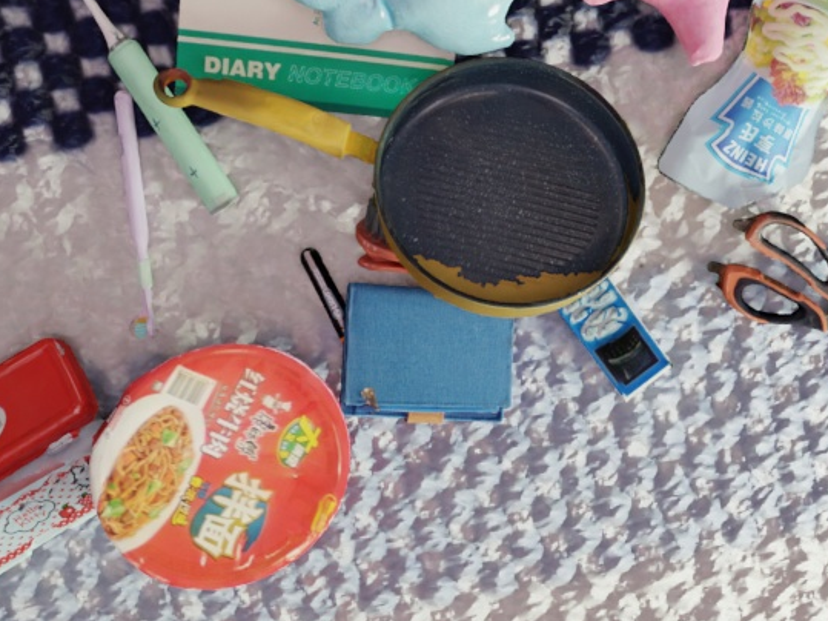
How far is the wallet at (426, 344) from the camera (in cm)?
108.9
